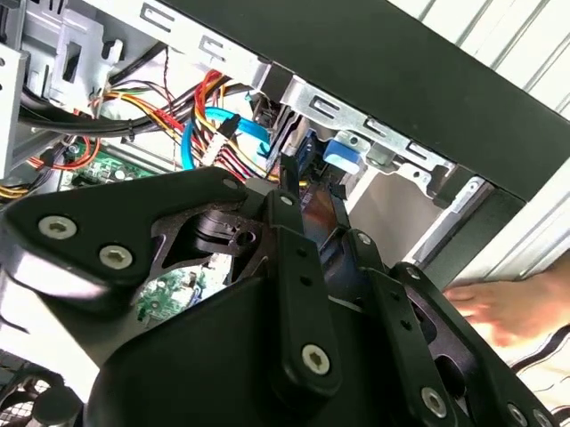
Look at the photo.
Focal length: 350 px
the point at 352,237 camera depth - 12 cm
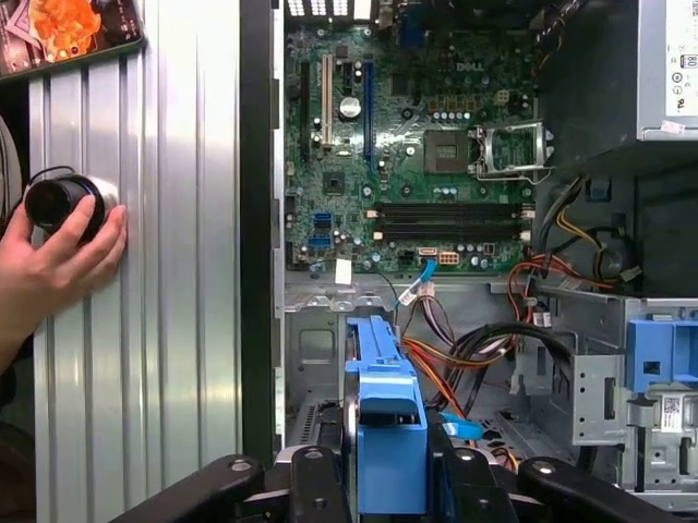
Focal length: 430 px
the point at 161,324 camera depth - 45 cm
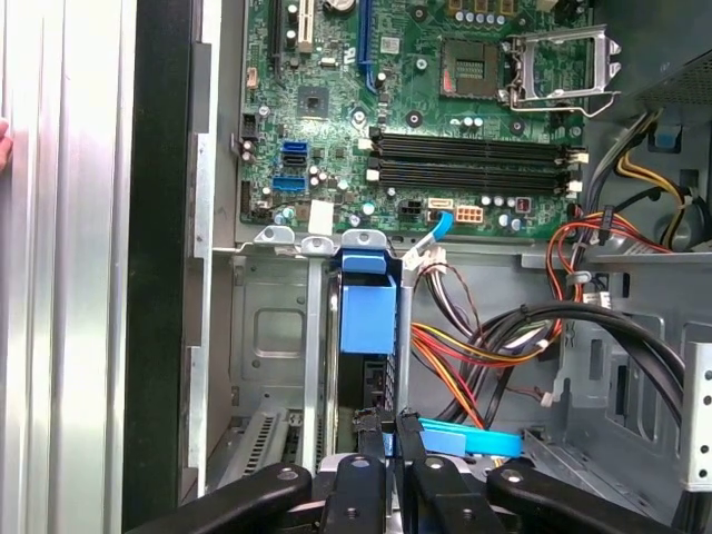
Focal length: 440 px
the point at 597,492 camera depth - 24 cm
